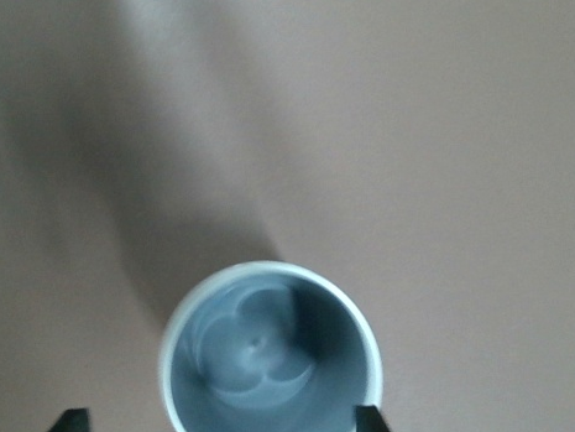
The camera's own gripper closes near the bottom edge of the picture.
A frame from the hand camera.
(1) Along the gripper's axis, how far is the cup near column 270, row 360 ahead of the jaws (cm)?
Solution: roughly 9.4 cm
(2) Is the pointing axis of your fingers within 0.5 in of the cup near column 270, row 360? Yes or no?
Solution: no
